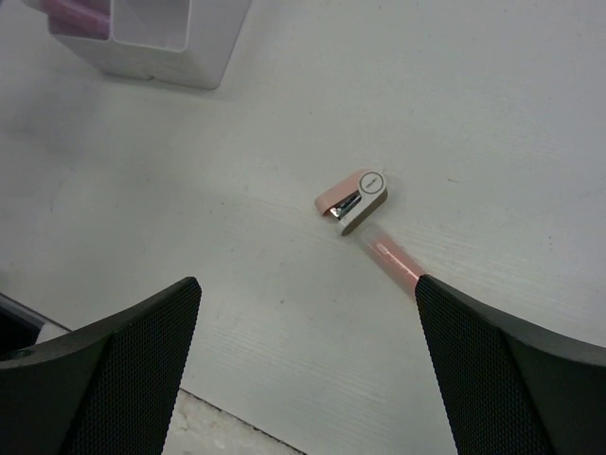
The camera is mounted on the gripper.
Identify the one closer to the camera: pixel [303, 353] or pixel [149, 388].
pixel [149, 388]
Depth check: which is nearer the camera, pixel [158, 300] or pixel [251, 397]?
pixel [158, 300]
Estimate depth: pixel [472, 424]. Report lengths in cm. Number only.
10.0
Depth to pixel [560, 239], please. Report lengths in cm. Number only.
30.9
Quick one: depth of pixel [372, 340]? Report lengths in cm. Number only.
32.8
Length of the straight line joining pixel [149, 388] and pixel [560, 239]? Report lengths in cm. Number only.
32.9
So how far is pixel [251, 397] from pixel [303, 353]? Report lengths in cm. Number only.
6.4
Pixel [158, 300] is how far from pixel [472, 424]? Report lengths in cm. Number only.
9.8
